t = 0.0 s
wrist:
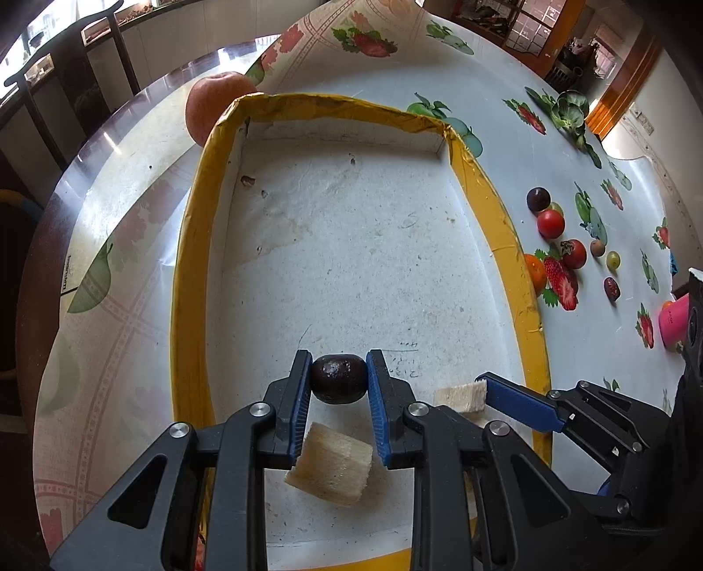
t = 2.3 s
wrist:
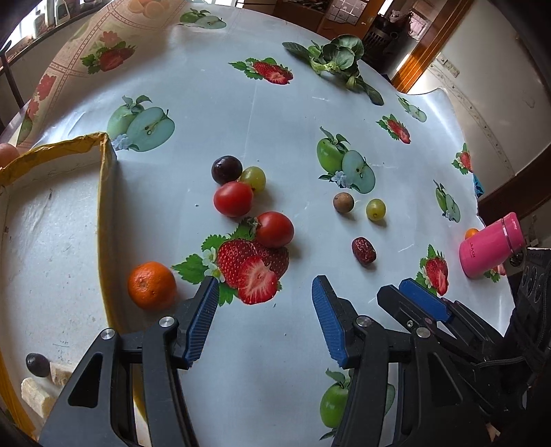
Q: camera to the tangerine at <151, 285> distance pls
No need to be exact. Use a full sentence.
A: The estimated depth of the tangerine at <151, 285> from the camera is 12 cm.
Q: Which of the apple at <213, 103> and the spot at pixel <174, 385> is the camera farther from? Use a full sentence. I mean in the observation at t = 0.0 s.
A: For the apple at <213, 103> versus the spot at pixel <174, 385>, the deeper object is the apple at <213, 103>.
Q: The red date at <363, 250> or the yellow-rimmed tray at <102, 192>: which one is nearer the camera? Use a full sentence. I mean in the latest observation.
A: Between the yellow-rimmed tray at <102, 192> and the red date at <363, 250>, the nearer to the camera turns out to be the yellow-rimmed tray.
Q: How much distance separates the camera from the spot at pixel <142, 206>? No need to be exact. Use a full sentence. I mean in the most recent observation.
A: The scene depth at the spot at pixel <142, 206> is 17 cm.
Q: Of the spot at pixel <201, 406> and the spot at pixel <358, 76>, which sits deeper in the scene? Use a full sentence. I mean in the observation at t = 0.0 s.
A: Between the spot at pixel <358, 76> and the spot at pixel <201, 406>, the one that lies farther from the camera is the spot at pixel <358, 76>.
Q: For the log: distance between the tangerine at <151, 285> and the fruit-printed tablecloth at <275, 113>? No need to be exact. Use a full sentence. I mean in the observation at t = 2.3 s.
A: The distance from the tangerine at <151, 285> to the fruit-printed tablecloth at <275, 113> is 22 cm.
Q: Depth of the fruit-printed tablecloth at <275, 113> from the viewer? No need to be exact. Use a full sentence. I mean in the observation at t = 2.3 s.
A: The fruit-printed tablecloth at <275, 113> appears at a camera distance of 23 cm.
